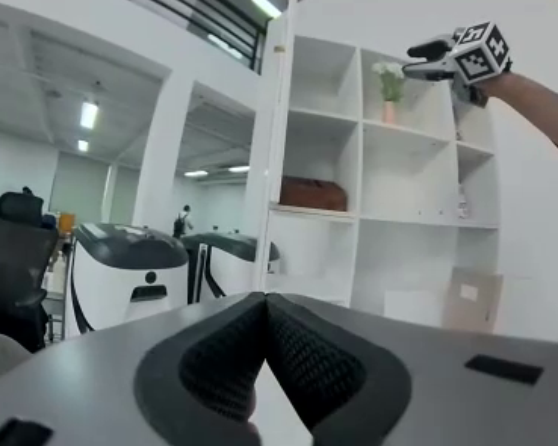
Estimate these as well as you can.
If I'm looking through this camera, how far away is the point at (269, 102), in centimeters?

Somewhere near 211.9 cm.

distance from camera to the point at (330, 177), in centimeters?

Looks like 89.1 cm.

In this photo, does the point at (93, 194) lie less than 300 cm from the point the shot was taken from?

No

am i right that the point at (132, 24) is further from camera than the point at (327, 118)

Yes

